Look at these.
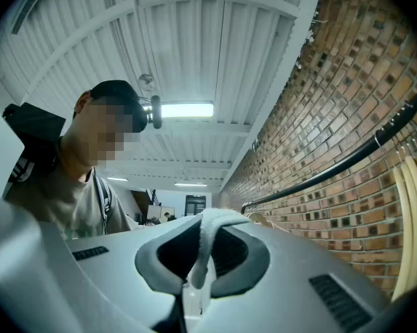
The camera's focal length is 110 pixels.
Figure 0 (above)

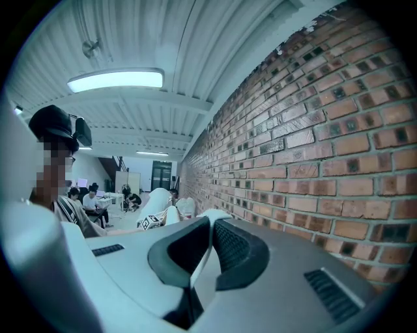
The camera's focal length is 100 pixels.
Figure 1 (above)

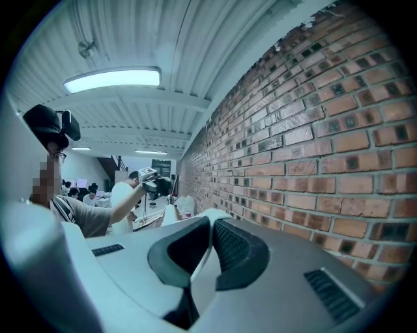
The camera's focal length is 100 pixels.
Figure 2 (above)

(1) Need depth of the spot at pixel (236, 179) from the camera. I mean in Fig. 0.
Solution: Roughly 7.8 feet
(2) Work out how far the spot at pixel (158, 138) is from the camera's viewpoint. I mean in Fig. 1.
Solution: Roughly 8.4 feet
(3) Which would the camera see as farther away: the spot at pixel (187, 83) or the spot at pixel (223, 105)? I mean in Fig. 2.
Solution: The spot at pixel (187, 83)
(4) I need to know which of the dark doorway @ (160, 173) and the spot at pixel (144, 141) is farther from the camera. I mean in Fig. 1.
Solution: The dark doorway @ (160, 173)
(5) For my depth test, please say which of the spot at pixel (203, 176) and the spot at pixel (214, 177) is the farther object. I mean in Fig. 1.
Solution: The spot at pixel (203, 176)
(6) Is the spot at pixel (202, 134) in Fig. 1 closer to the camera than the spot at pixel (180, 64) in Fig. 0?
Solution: No
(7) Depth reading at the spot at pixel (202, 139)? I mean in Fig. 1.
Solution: Roughly 5.1 feet
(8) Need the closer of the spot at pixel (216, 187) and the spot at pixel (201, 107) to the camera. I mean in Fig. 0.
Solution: The spot at pixel (201, 107)
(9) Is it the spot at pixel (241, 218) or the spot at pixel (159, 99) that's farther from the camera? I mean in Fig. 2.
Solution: The spot at pixel (159, 99)
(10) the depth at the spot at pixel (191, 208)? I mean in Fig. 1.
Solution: Roughly 4.7 feet
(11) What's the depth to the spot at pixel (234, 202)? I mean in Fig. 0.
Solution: Roughly 8.0 feet
